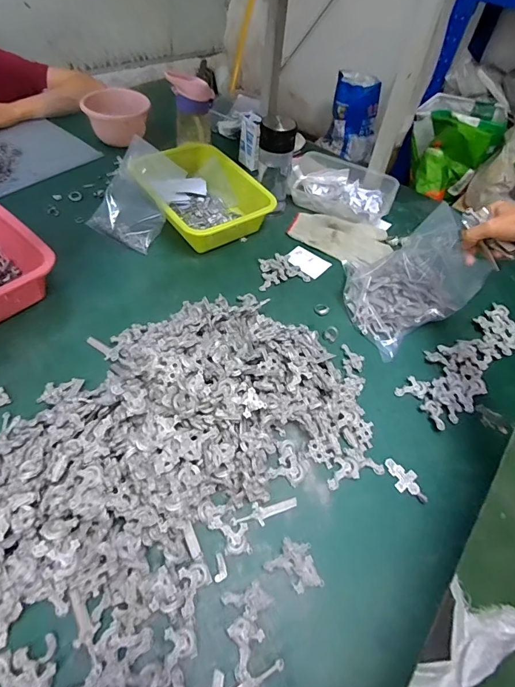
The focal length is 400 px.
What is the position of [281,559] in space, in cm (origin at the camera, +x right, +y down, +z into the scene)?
(2.6, 21.7, 44.6)

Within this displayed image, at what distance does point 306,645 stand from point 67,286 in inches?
21.97

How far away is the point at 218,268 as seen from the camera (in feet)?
2.255

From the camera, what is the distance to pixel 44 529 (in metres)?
0.424

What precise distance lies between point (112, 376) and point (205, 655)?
1.027 feet

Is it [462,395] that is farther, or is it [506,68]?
[506,68]

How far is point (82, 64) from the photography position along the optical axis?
1.778 m

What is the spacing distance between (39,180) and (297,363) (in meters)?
0.683

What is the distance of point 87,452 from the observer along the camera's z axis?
45.1 cm

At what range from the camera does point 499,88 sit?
1.558 meters

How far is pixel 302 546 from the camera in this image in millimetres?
453

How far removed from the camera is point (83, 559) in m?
0.420

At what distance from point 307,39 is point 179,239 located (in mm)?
2170

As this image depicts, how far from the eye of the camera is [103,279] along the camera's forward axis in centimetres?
65.7

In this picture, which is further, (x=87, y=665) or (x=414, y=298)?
(x=414, y=298)

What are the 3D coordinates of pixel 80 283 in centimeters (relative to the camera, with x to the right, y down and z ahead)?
(-28.6, -10.2, 64.4)

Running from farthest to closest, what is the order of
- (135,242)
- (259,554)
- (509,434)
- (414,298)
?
(135,242), (414,298), (509,434), (259,554)

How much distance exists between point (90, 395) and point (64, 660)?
0.252 m

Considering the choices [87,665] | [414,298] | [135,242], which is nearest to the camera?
[87,665]

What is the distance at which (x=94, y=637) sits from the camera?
0.401m

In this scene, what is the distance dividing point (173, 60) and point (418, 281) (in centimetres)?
227.9

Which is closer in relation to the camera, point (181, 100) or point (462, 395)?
point (462, 395)

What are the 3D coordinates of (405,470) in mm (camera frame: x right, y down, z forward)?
(182, 150, 511)
